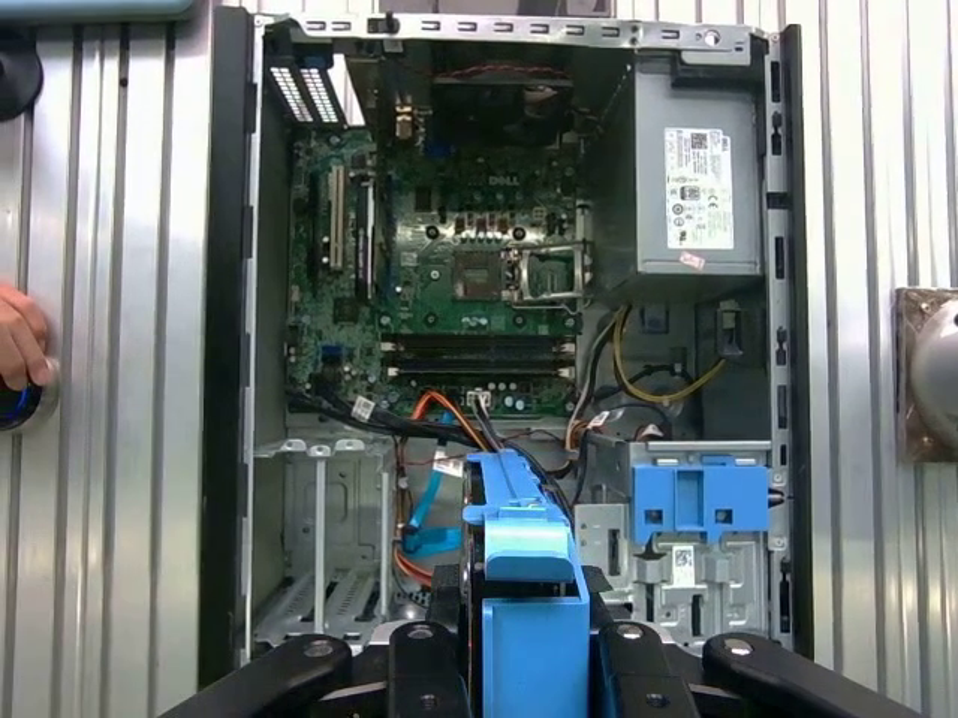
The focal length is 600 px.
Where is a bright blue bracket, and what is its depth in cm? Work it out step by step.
Location: (713, 497)
Opposite edges: (634, 500), (767, 497)
Size in the image = sqrt((767 - 634)^2 + (500 - 497)^2) = 133 px
Physical size ≈ 8.1 cm
Distance = focal length * physical size / size in the image = 600 * 8.1 / 133 = 36.5 cm
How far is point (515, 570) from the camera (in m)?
0.116
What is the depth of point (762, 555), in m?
0.360
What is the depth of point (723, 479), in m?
0.352
